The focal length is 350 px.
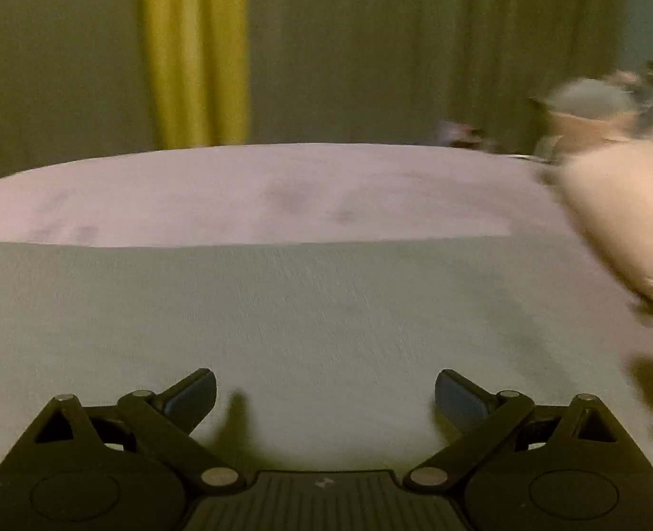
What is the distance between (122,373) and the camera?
0.176m

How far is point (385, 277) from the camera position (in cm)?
24.4

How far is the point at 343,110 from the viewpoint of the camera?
3.533 ft

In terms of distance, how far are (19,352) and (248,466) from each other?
18.8 centimetres

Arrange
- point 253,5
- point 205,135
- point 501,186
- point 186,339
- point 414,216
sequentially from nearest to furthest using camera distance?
point 186,339, point 414,216, point 501,186, point 253,5, point 205,135

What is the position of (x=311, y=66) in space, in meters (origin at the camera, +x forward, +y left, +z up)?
(0.967, 0.044, 0.621)

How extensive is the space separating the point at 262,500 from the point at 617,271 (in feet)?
1.241

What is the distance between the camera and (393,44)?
0.935m

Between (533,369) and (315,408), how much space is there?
0.140 meters

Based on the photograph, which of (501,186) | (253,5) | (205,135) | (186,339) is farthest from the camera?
(205,135)

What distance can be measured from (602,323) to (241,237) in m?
0.305

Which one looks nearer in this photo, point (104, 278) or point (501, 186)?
point (104, 278)

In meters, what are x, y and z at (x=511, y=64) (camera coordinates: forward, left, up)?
(0.965, -0.649, 0.719)

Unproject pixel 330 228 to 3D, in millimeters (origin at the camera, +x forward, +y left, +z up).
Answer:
(283, -3, 30)

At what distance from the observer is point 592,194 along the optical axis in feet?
0.957

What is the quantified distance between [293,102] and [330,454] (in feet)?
3.568

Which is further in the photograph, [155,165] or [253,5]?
[253,5]

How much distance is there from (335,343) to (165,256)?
14.8 centimetres

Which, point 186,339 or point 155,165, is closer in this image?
point 186,339

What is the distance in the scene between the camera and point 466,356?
197mm

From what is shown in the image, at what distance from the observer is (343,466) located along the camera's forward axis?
0.487ft

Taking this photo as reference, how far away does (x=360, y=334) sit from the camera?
20.7cm

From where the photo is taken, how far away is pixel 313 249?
264 mm
